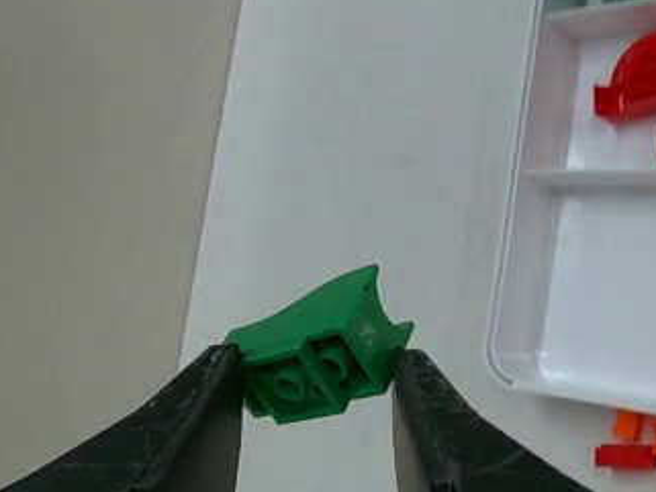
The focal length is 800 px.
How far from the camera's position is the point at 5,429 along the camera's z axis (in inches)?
20.93

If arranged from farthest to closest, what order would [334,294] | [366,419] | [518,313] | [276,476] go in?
1. [276,476]
2. [366,419]
3. [518,313]
4. [334,294]

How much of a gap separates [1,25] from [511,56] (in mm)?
325

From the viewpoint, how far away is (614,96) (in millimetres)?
386

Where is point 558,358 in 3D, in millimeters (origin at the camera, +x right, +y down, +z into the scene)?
(116, 57, 399)

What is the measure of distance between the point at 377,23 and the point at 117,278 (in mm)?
261

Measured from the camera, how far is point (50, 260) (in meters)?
0.552

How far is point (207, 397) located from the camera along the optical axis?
11.9 cm

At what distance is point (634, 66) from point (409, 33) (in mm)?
177

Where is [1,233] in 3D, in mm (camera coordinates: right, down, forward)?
(-214, -8, 527)

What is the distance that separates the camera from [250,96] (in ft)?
2.087

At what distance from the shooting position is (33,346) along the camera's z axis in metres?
0.545

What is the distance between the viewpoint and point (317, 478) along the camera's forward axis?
506mm

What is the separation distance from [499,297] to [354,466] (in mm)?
162

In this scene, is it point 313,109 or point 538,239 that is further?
point 313,109

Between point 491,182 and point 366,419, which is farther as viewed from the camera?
point 366,419

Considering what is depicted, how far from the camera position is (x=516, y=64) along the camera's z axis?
18.19 inches

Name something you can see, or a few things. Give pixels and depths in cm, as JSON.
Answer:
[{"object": "green lego", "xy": [336, 321], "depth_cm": 13.9}]
